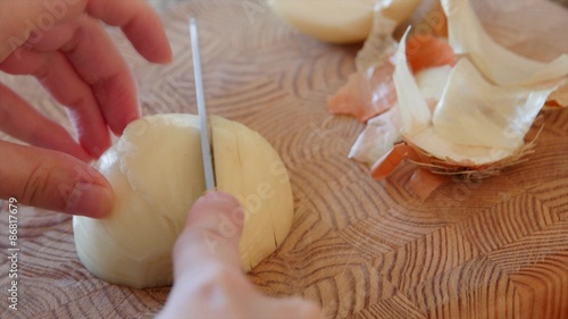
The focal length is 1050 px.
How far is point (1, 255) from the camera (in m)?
0.456
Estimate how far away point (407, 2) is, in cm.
53.7
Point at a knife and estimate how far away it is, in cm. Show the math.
Pixel: (201, 110)
Endpoints: (192, 17), (210, 190)
Size in the image = √((210 - 192)² + (190 - 17)²) = 174 px
Actual size ≈ 7.0 cm
Depth = focal length · actual size / size in the image = 1050 · 7.0 / 174 = 42.2 cm
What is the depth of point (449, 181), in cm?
47.0
